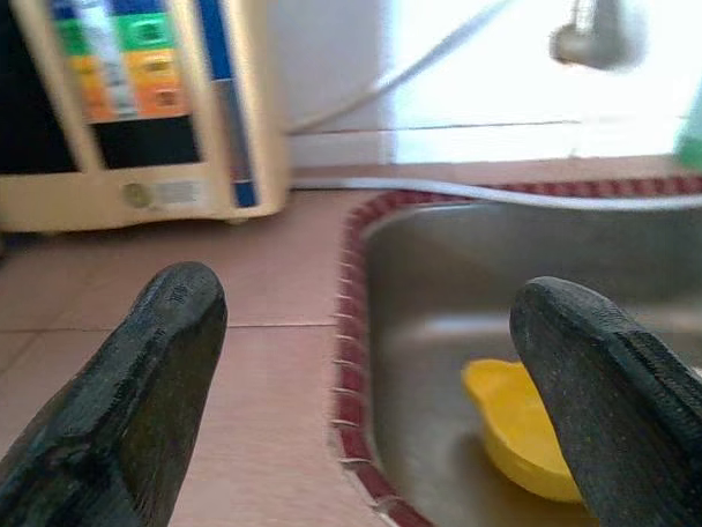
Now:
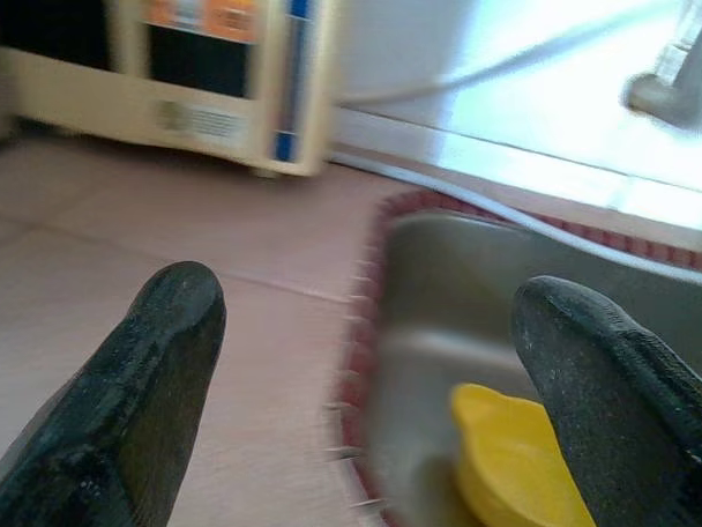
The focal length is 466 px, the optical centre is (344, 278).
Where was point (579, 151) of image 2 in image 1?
[525, 113]
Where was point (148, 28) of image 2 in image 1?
[95, 127]
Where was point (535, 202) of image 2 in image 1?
[497, 173]
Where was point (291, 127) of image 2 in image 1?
[246, 175]
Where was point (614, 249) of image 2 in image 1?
[582, 197]
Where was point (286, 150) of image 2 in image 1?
[248, 196]
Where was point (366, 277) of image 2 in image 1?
[348, 293]
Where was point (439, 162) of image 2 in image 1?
[398, 159]
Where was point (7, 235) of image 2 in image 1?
[22, 345]
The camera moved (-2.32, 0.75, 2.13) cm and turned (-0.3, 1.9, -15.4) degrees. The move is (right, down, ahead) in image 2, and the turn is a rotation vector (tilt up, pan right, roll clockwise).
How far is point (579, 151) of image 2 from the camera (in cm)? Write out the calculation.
In image 1: (525, 113)
Lens distortion: small
Corrected for the turn = (525, 113) rotated by (0.3, -1.9, 15.4) degrees = (545, 164)
Shift in x = 545 − 579 = -34 px
Pixels from centre = 545 − 344 = 201 px
Depth = (focal length × move right − pixels from centre × move ahead) / shift = (466 × (-2.32) − 201 × 2.13) / (-34) = (-1081.12 − 428.13) / (-34) = -1509.25 / (-34) = 44.4 cm
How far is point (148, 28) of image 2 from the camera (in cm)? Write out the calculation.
In image 1: (95, 127)
Lens distortion: small
Corrected for the turn = (95, 127) rotated by (0.3, -1.9, 15.4) degrees = (125, 58)
Shift in y = 58 − 28 = 30 px
Pixels from centre = 58 − 278 = -220 px
Depth = (focal length × move down − pixels from centre × move ahead) / shift = (466 × 0.75 − (-220) × 2.13) / 30 = (349.5 − (-468.6)) / 30 = 818.1 / 30 = 27.3 cm
